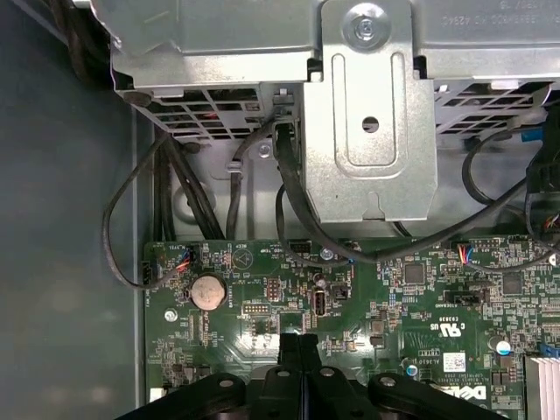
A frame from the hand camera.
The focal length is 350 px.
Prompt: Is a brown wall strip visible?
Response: No.

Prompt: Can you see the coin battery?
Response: Yes.

